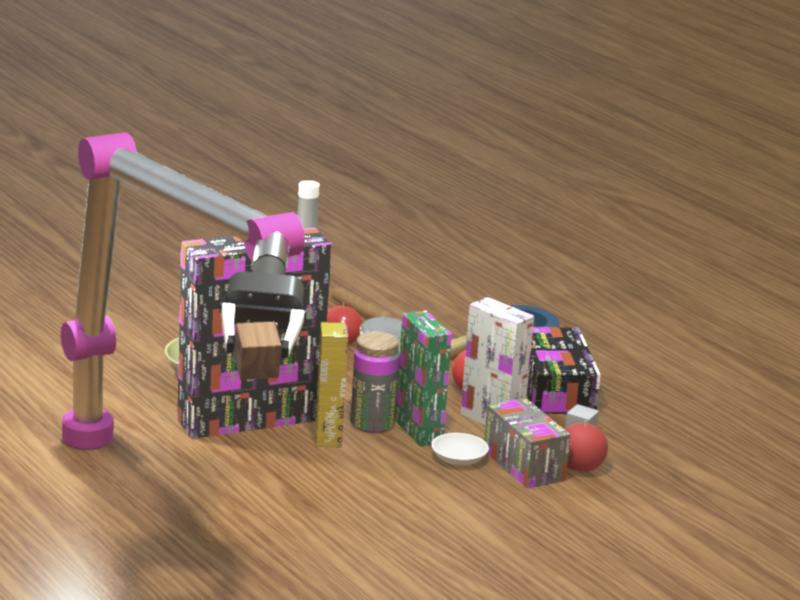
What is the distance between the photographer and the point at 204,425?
3058mm

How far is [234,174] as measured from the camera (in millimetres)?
4063

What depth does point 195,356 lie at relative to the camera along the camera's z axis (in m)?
3.01

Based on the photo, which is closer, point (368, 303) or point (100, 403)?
point (100, 403)

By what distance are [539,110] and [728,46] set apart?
74.7 cm

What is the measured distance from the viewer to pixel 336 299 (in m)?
3.53

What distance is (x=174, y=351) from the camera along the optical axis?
325.8 cm

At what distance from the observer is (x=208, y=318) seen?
2992 millimetres

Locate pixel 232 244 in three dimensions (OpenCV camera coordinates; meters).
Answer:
(-0.235, -0.078, 2.999)

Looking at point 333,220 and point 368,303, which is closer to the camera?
point 368,303

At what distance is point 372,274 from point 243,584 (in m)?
1.04

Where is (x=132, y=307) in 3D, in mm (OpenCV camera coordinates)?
(-434, 12, 3468)

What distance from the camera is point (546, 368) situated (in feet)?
10.48

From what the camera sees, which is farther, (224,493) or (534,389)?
(534,389)

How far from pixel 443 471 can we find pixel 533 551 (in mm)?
240

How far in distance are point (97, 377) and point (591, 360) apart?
2.471 feet

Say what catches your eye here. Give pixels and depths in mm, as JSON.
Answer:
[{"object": "jar", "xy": [375, 382], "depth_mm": 3073}, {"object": "box", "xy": [495, 357], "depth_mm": 3106}]

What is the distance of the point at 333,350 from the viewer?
3001 millimetres
